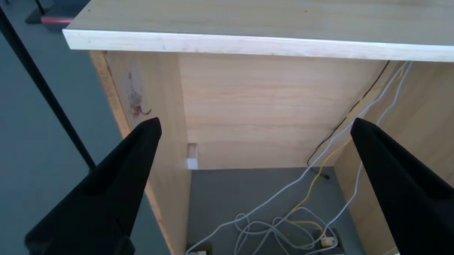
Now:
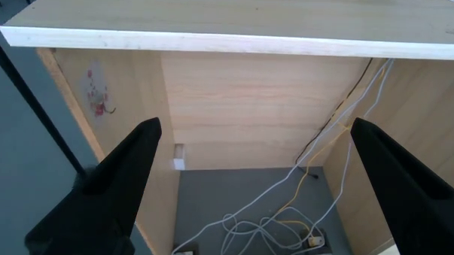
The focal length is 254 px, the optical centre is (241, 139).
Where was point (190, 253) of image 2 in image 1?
[204, 252]
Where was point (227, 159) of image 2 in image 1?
[239, 159]
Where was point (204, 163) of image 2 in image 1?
[216, 163]
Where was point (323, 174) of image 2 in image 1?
[334, 175]
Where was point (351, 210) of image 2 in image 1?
[364, 211]
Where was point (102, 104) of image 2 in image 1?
[139, 105]
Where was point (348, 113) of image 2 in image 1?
[363, 114]
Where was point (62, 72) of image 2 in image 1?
[110, 75]
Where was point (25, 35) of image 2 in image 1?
[88, 39]
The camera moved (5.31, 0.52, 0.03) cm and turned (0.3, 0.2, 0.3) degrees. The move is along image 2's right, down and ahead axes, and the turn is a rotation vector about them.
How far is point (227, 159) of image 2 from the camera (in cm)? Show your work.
In image 1: (239, 159)
Lens distortion: small
Corrected for the turn = (239, 159) rotated by (-0.3, -0.2, -0.3) degrees = (238, 160)
Shift in x = 238 - 227 = 11 px
Pixels from centre = 238 - 241 = -3 px
Depth = (focal length * move right - pixels from centre * move ahead) / shift = (254 * 5.31 - (-3) * 0.03) / 11 = (1348.74 - (-0.09)) / 11 = 1348.83 / 11 = 122.6 cm
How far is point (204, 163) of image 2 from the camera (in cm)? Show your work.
In image 1: (216, 163)
Lens distortion: small
Corrected for the turn = (216, 163) rotated by (-0.3, -0.2, -0.3) degrees = (215, 164)
Shift in x = 215 - 204 = 11 px
Pixels from centre = 215 - 241 = -26 px
Depth = (focal length * move right - pixels from centre * move ahead) / shift = (254 * 5.31 - (-26) * 0.03) / 11 = (1348.74 - (-0.78)) / 11 = 1349.52 / 11 = 122.7 cm
